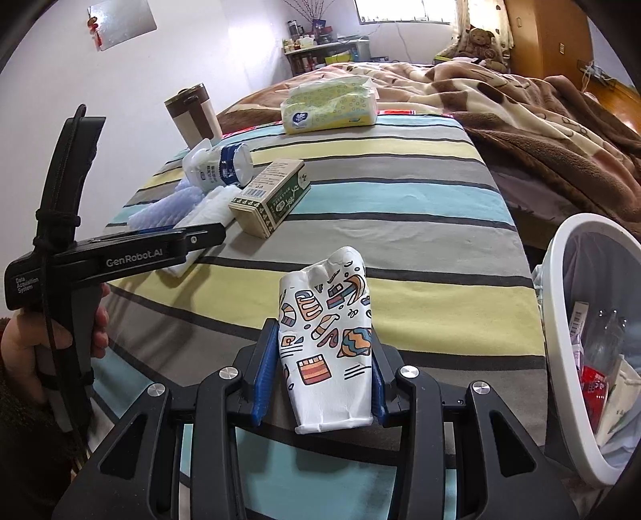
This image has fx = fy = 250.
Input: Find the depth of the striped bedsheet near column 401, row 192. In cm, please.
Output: 18.9 cm
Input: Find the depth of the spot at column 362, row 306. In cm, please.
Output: 9.8 cm
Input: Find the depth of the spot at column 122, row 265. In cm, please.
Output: 10.1 cm
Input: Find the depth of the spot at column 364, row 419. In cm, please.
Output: 7.4 cm
